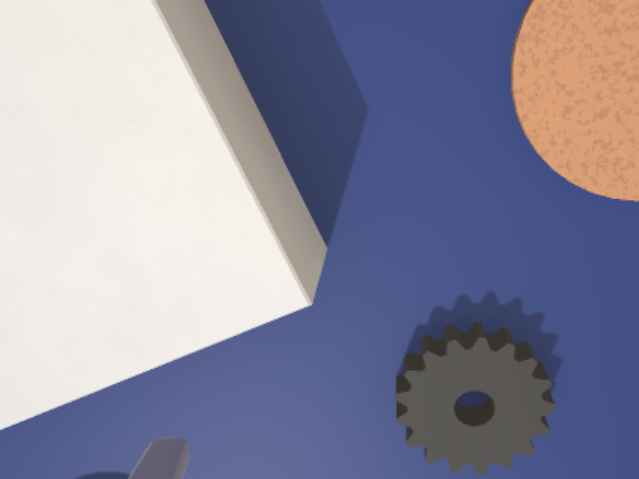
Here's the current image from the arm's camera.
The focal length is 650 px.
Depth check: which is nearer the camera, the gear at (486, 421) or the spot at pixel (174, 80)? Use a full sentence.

Out of the gear at (486, 421) and the spot at pixel (174, 80), closest to the camera is the spot at pixel (174, 80).

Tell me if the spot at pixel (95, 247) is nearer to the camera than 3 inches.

No.

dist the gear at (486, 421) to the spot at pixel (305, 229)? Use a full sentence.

The segment joining the gear at (486, 421) and the spot at pixel (305, 229) has a length of 3.8 inches.

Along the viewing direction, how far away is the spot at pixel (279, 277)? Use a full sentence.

From the lens, the spot at pixel (279, 277) is about 7.2 inches away.

